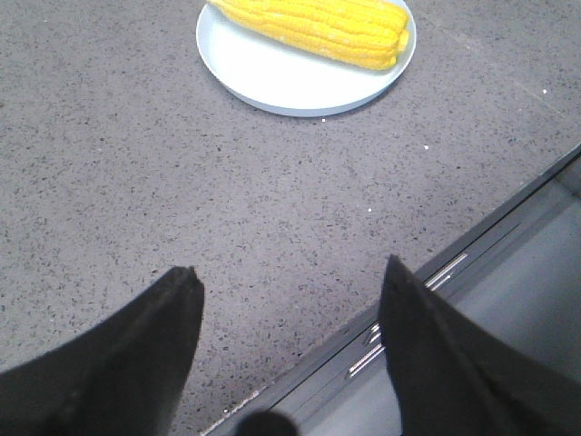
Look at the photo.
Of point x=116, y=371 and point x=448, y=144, point x=116, y=371 is higher.
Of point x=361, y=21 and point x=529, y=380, point x=361, y=21 is lower.
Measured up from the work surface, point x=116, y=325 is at 18.2 cm.
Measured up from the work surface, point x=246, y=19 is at 2.8 cm.
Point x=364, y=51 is 2.9 cm above the work surface.
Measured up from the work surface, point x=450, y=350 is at 18.2 cm.
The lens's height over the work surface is 26.7 cm.
